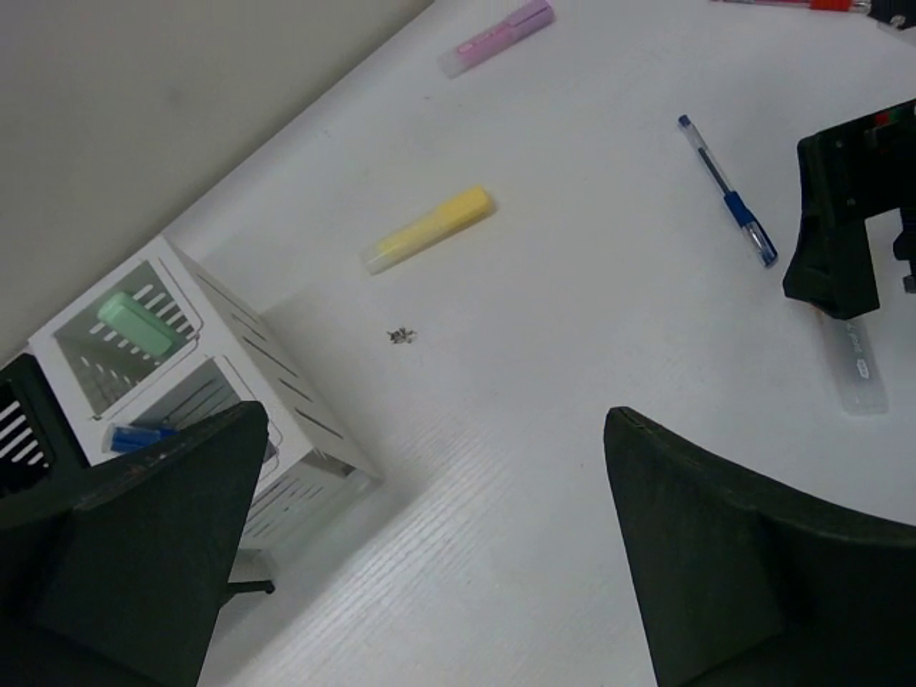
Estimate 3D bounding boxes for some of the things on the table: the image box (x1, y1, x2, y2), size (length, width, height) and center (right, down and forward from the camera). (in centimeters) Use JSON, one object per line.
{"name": "yellow highlighter", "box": [361, 186, 495, 275], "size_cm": [11.6, 2.3, 1.6], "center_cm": [-2.5, -9.0, 46.4]}

